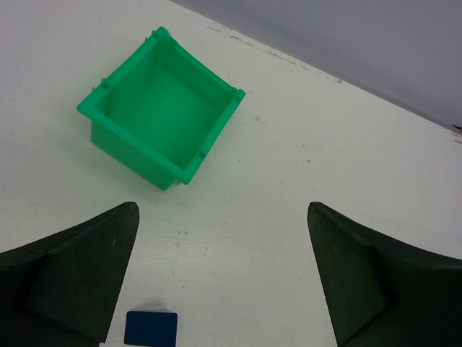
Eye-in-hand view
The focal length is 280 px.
The estimated width of the green plastic bin is 0.120 m.
From the lens, the green plastic bin is about 0.373 m away.
From where the picture was taken, the larger blue block is about 0.268 m away.
